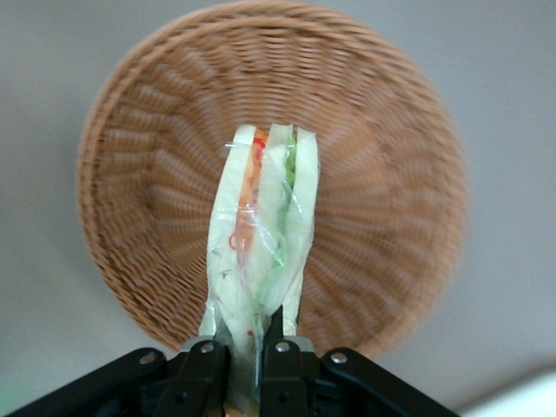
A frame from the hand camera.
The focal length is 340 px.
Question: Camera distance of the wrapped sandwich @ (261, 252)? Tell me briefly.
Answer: The distance between the lens and the wrapped sandwich @ (261, 252) is 0.140 m.

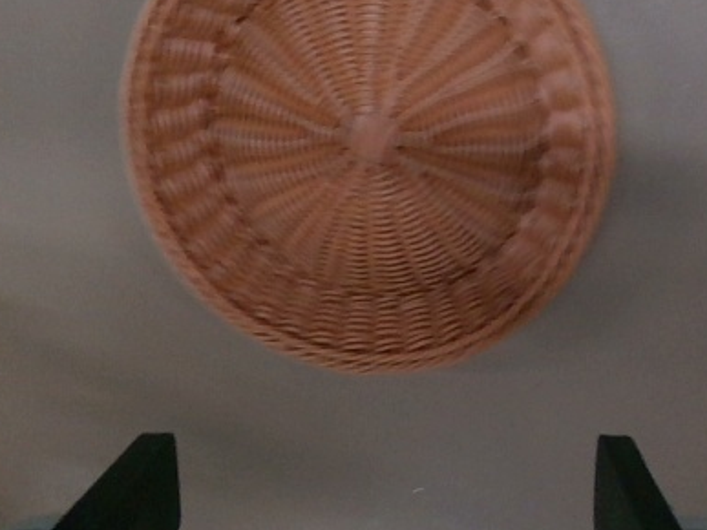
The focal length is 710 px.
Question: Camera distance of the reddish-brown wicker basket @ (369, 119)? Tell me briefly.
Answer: The distance between the lens and the reddish-brown wicker basket @ (369, 119) is 0.450 m.

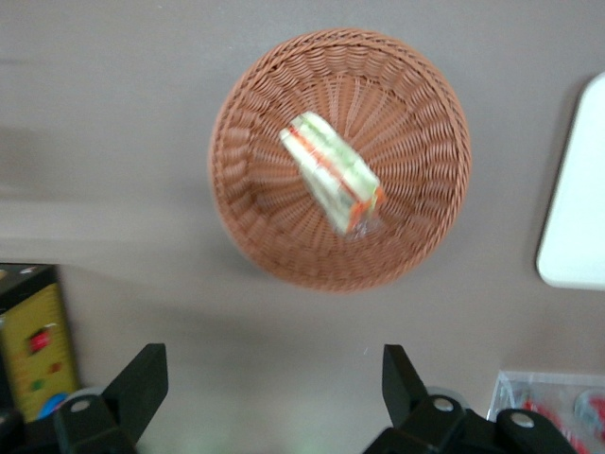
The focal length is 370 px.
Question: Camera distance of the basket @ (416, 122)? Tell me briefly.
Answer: The distance between the lens and the basket @ (416, 122) is 0.435 m.

